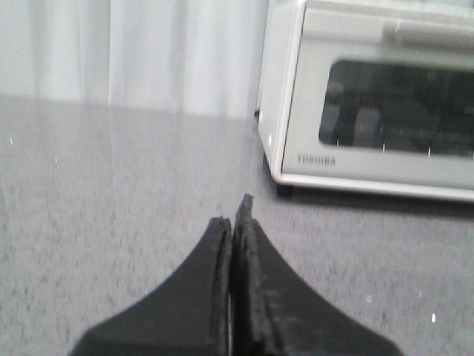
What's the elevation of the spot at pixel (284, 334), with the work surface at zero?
Around 4.9 inches
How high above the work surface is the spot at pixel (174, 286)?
Around 4.7 inches
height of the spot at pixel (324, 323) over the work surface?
Around 4.9 inches
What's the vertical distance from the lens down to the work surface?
Around 6.7 inches
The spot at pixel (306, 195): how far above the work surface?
Around 0.0 inches
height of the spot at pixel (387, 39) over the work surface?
Around 7.0 inches
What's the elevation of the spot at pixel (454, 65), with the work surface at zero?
Around 6.3 inches
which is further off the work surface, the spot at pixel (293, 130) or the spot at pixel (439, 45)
The spot at pixel (439, 45)
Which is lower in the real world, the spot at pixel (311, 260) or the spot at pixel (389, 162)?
The spot at pixel (311, 260)
